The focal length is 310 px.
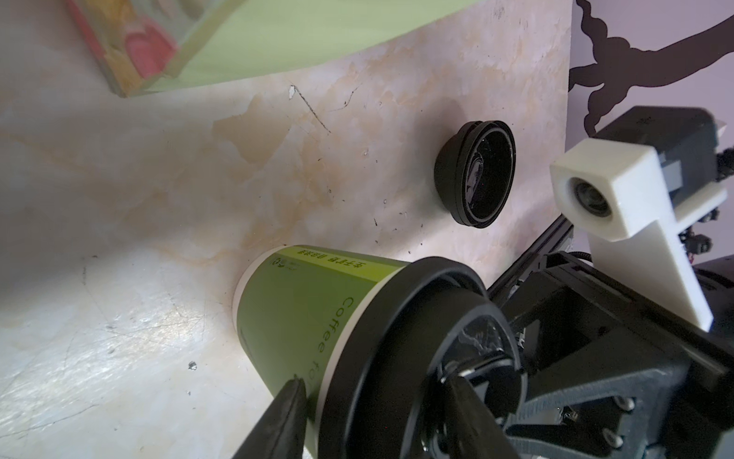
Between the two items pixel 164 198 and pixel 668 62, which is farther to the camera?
pixel 668 62

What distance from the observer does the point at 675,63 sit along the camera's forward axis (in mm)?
465

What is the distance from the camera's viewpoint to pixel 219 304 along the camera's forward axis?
166 mm

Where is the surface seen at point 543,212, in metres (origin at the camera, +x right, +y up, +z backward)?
(0.289, 0.026, -0.507)

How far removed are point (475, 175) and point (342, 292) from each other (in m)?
0.225

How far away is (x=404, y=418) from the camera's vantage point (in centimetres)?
8.1

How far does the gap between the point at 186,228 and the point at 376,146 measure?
13.2 centimetres

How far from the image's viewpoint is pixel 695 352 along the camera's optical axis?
0.127 meters

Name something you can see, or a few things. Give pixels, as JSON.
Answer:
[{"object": "loose black lid", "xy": [477, 174]}]

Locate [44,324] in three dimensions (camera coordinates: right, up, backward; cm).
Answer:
(-12.2, -3.3, -12.2)

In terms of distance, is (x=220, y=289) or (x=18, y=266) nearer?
(x=18, y=266)

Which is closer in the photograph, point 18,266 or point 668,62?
point 18,266

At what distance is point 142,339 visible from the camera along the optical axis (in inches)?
5.69

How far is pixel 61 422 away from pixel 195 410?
5.2cm

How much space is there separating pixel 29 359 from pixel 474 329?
6.41 inches

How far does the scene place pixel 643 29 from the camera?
478 millimetres

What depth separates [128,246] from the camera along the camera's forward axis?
5.34 inches

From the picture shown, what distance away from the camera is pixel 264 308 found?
14.0cm
